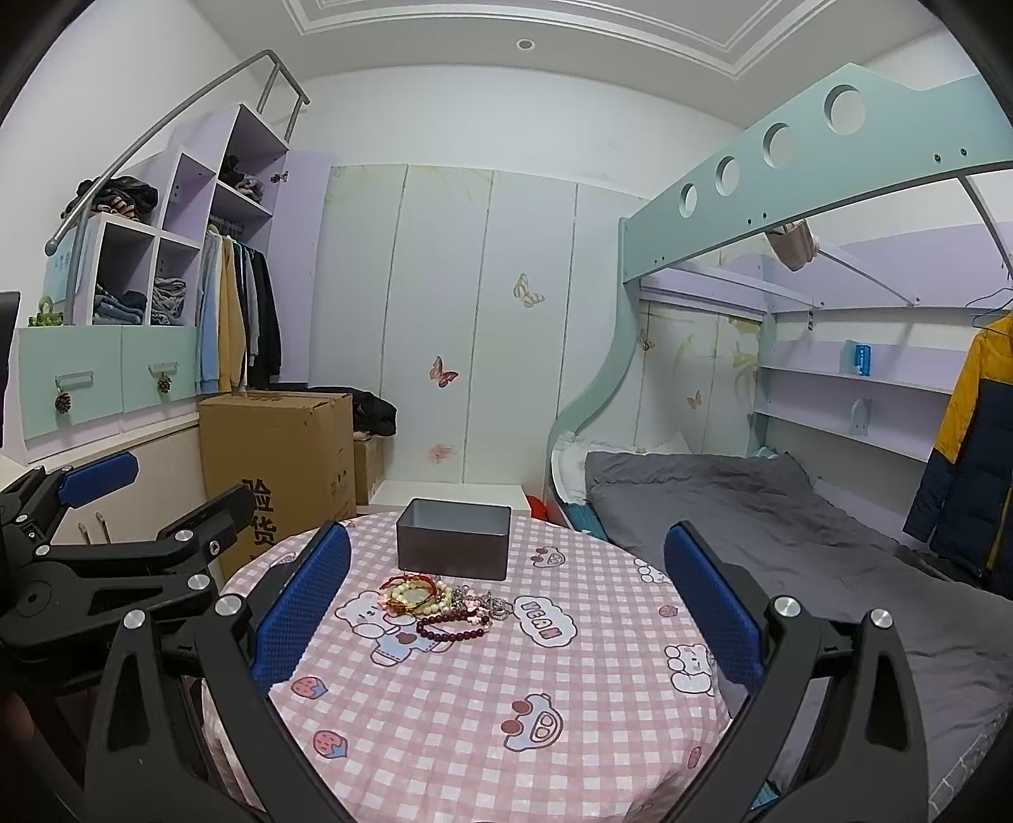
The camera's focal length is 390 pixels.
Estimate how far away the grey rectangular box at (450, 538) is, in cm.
47.6
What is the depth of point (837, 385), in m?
1.222
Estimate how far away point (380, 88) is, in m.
1.419
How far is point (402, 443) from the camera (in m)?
1.695
